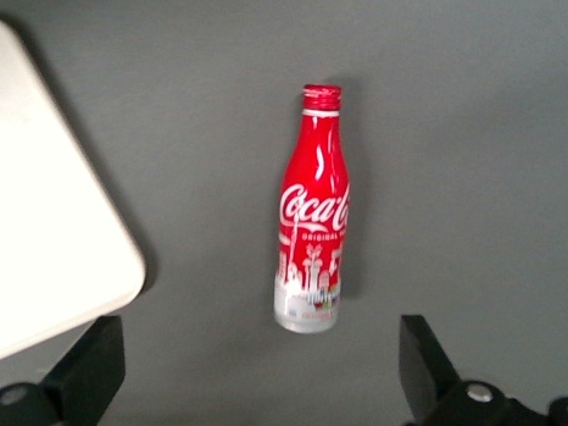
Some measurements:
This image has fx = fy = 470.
Question: Let me know the length of the bottle seen at x=312, y=217. No need to be exact.
Answer: 18 centimetres.

Question: Quick check: width of the bottle seen at x=312, y=217? No need to be exact.
Answer: 5 centimetres.

Question: Report the depth value at the bottle seen at x=312, y=217. No need to be exact.
Answer: 33 centimetres.

